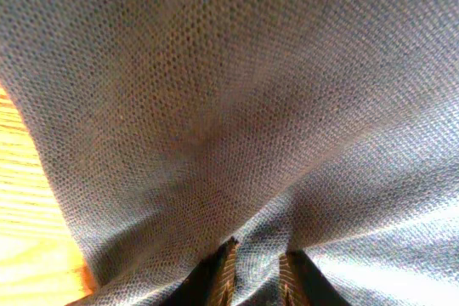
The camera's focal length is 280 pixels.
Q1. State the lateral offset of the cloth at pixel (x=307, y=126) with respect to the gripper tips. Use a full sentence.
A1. In the left-right direction, the cloth at pixel (x=307, y=126) is displaced from the claw by 14 mm to the right.

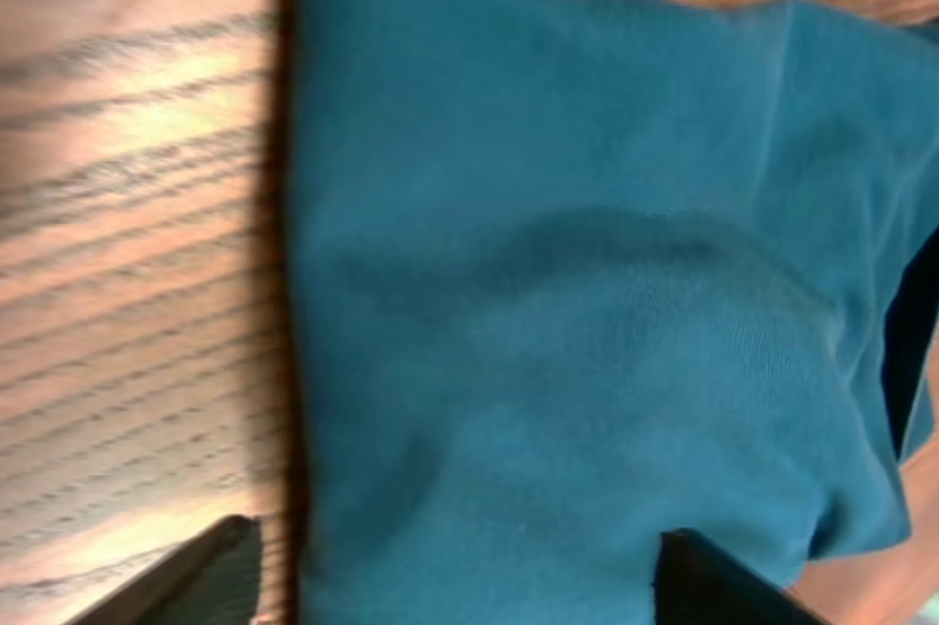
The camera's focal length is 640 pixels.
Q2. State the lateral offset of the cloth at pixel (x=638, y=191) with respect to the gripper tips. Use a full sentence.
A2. In the left-right direction, the cloth at pixel (x=638, y=191) is displaced from the claw by 49 mm to the right.

